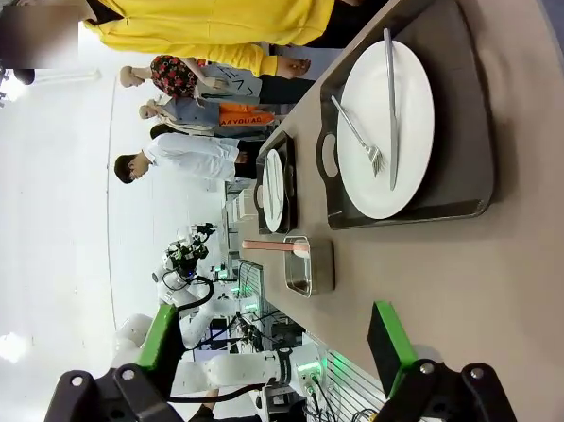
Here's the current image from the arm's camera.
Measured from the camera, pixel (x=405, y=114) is forty-two centimetres away.
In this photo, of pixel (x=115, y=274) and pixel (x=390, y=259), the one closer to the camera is pixel (x=390, y=259).
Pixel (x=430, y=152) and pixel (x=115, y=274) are four hundred thirty-four centimetres apart.
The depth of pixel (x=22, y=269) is three hundred fifty-four centimetres.
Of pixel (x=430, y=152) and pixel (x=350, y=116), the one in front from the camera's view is pixel (x=430, y=152).
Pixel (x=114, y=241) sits three hundred ninety-eight centimetres from the camera.
